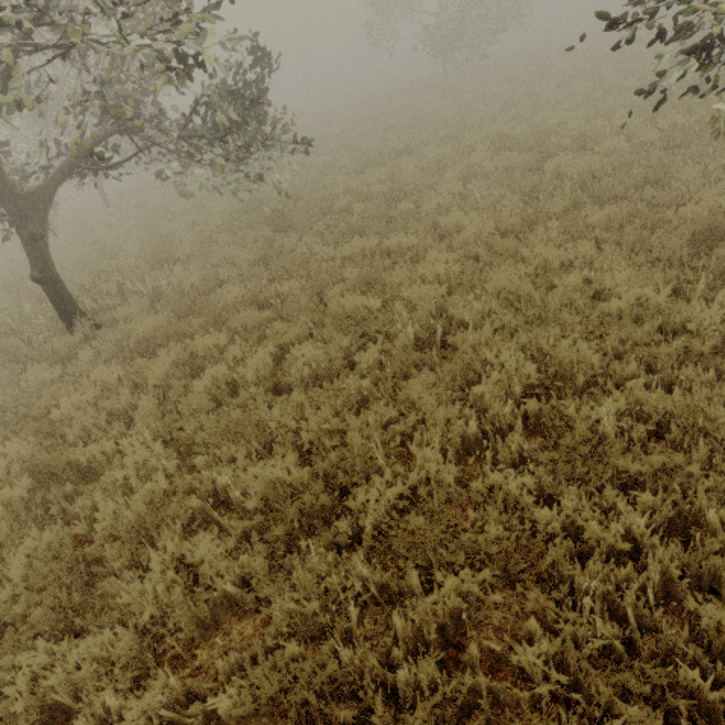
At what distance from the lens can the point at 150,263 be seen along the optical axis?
1190 cm

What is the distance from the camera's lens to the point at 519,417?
13.4 feet

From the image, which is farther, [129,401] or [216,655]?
[129,401]

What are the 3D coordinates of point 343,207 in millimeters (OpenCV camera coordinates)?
(-458, -3656, 11634)

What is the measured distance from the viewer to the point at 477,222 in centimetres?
780

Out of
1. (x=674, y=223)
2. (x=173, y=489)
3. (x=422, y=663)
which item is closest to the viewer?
(x=422, y=663)

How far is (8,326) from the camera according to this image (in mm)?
10726

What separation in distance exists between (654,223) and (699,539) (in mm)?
4943

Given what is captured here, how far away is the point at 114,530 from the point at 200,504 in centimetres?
82

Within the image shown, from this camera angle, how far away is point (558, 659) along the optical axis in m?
2.74

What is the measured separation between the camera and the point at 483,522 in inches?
140

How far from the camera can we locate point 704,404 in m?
3.41

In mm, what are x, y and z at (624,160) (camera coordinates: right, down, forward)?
(4405, -3399, 8425)

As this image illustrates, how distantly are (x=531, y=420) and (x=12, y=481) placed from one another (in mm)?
5692

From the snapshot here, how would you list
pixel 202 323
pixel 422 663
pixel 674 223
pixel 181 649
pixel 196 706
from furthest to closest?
pixel 202 323
pixel 674 223
pixel 181 649
pixel 196 706
pixel 422 663

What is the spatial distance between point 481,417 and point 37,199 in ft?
28.1

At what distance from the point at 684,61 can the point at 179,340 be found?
7969 millimetres

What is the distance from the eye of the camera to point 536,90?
62.2ft

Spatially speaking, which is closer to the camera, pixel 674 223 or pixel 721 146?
pixel 674 223

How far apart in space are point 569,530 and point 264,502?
2.52 metres

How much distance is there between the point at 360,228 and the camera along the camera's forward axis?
9809 millimetres

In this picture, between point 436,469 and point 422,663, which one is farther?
point 436,469
